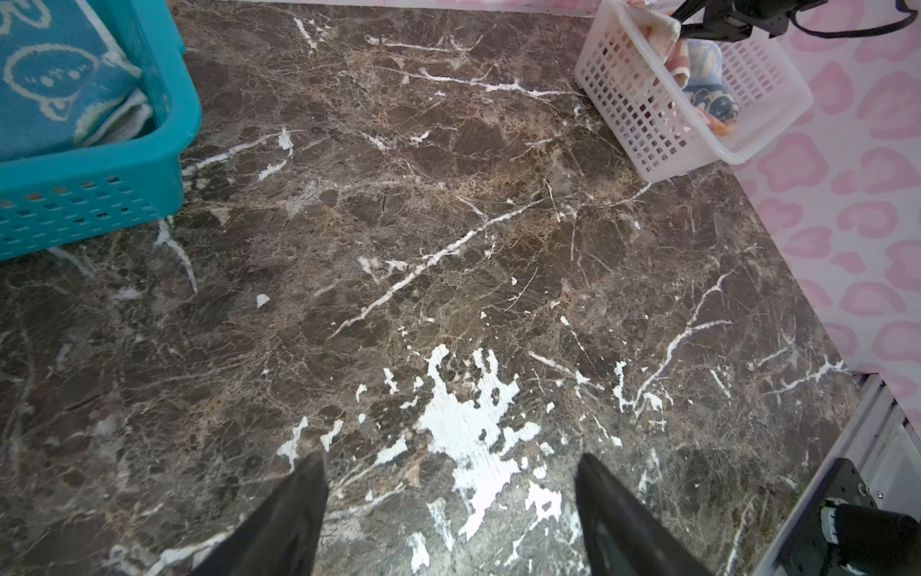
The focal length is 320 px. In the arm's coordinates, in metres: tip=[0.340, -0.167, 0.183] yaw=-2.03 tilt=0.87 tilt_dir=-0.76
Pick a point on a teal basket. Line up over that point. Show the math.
Teal basket: at (75, 195)
Spot straight below the gripper: (368, 438)
Error right in the image ~ -0.174 m
Error up in the image ~ 0.122 m
Image right, in the arm's axes = (cos(yaw), sin(yaw)) = (cos(-2.03), sin(-2.03)) = (-0.443, -0.896)
Image up, in the arm's axes = (-sin(yaw), cos(yaw)) = (0.896, -0.443)
Move = error right * image right + error up * image up = -0.174 * (-0.443, -0.896) + 0.122 * (0.896, -0.443) = (0.186, 0.102) m
Goal = tip + move = (0.340, -0.167) + (0.186, 0.102) = (0.526, -0.065) m
Distance to move = sqrt(0.186**2 + 0.102**2) = 0.212 m
Lined up already (within 0.02 m)? 0.212 >= 0.02, so no
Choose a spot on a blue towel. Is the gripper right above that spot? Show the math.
Blue towel: at (72, 77)
Spot straight below the gripper: (368, 438)
Error right in the image ~ -0.219 m
Error up in the image ~ 0.221 m
Image right, in the arm's axes = (cos(yaw), sin(yaw)) = (cos(-2.03), sin(-2.03)) = (-0.443, -0.896)
Image up, in the arm's axes = (-sin(yaw), cos(yaw)) = (0.896, -0.443)
Move = error right * image right + error up * image up = -0.219 * (-0.443, -0.896) + 0.221 * (0.896, -0.443) = (0.295, 0.098) m
Goal = tip + move = (0.340, -0.167) + (0.295, 0.098) = (0.635, -0.069) m
Distance to move = sqrt(0.295**2 + 0.098**2) = 0.311 m
Lined up (within 0.02 m)? 0.311 >= 0.02, so no
